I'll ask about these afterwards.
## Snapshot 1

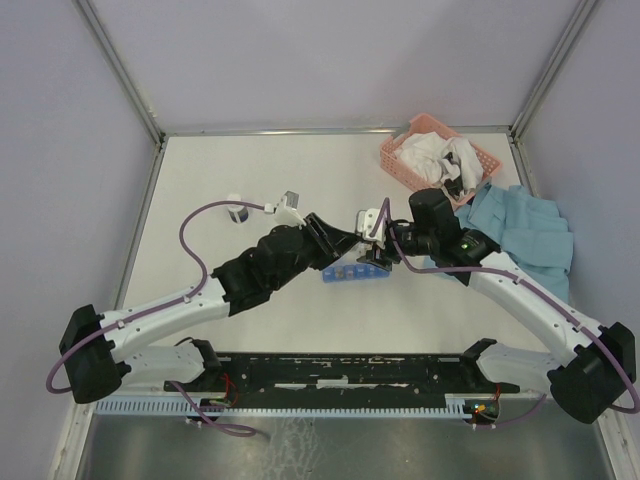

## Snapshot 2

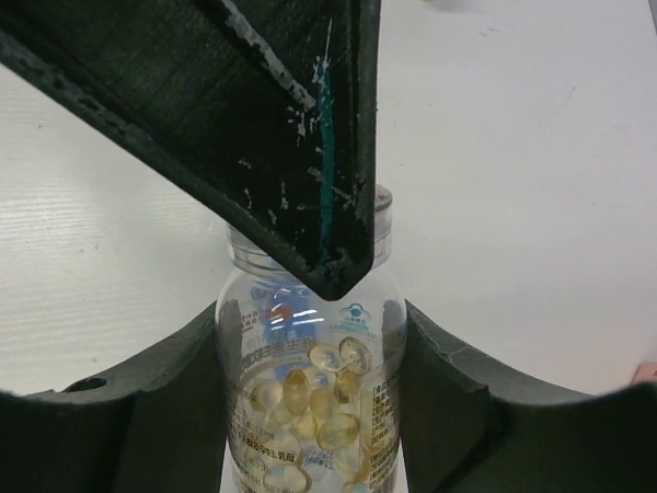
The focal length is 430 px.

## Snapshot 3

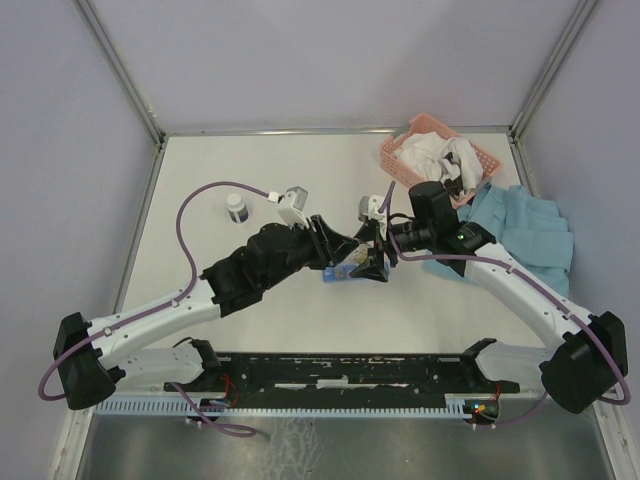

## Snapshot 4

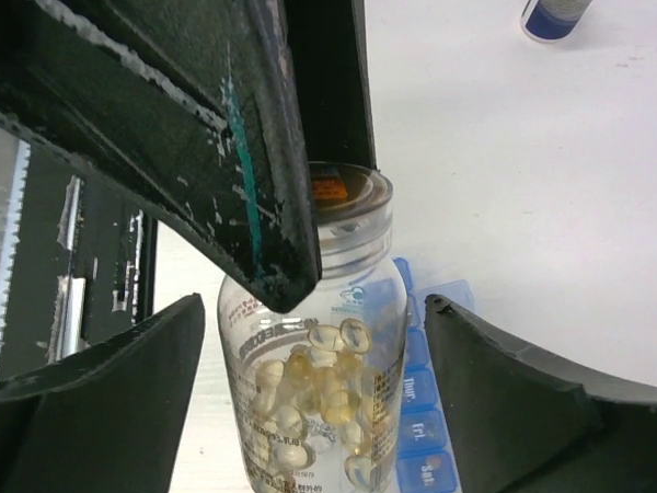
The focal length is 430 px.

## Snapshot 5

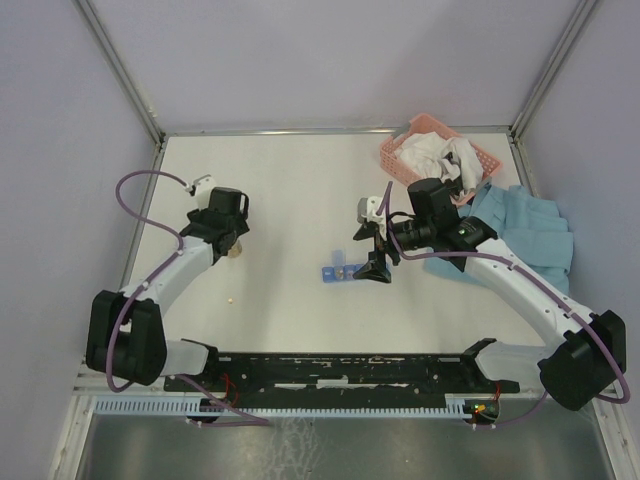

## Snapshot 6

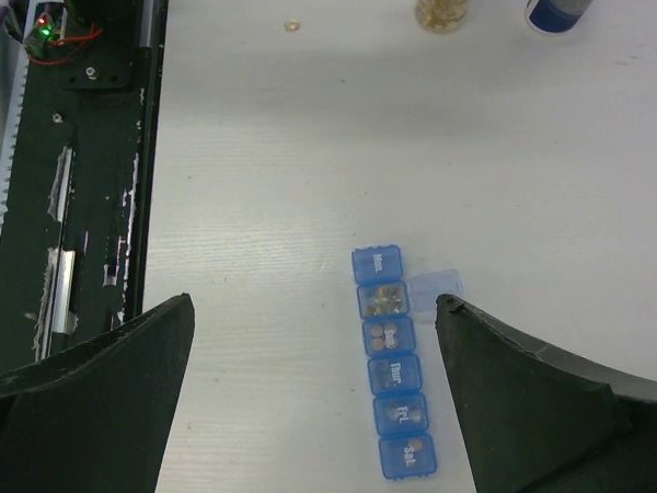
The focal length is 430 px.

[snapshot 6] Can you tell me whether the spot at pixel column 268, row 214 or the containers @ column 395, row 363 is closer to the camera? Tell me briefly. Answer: The closer one is the containers @ column 395, row 363.
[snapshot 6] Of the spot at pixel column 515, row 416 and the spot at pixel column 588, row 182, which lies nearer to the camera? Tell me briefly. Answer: It's the spot at pixel column 515, row 416.
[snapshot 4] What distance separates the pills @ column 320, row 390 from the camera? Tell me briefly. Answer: 10.0 centimetres or so.
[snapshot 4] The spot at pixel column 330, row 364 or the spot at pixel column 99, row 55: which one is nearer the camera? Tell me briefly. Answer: Going with the spot at pixel column 99, row 55.
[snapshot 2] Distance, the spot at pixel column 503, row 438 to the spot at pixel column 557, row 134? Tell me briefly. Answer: 47.5 centimetres
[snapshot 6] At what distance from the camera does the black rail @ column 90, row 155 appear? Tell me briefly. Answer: It's 38.1 centimetres away.
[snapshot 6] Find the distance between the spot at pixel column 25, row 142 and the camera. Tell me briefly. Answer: Roughly 38.3 centimetres.
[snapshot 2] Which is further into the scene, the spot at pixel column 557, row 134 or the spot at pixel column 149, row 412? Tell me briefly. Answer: The spot at pixel column 557, row 134 is farther.
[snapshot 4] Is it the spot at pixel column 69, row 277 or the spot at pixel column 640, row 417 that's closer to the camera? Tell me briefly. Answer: Closer: the spot at pixel column 640, row 417
